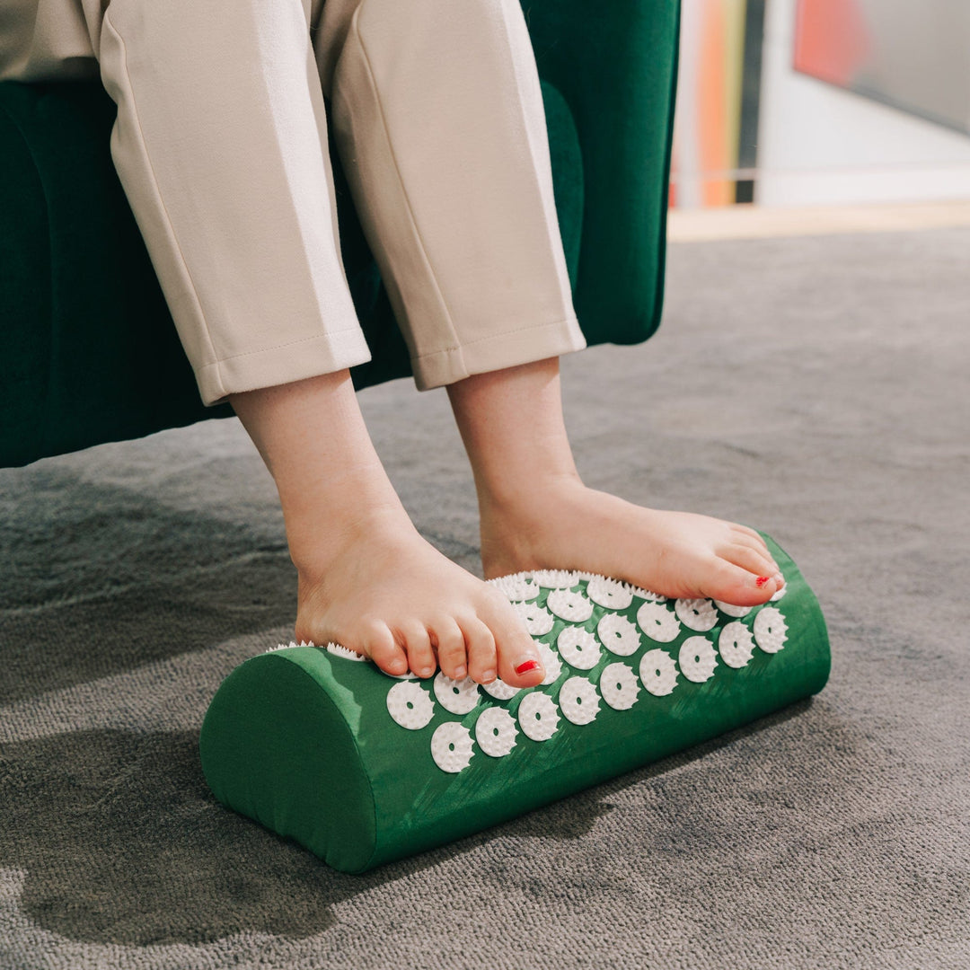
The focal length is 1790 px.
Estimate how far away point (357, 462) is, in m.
1.12
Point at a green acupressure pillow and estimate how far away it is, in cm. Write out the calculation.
Position in the image: (500, 736)
Edges: (209, 784), (825, 633)
Size in the image = sqrt((825 - 209)**2 + (784 - 633)**2) = 634 px
Physical size ~ 37.0 cm
Depth = focal length * physical size / size in the image = 1790 * 37.0 / 634 = 104.5 cm
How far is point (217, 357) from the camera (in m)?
1.10
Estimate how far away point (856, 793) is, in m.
1.07
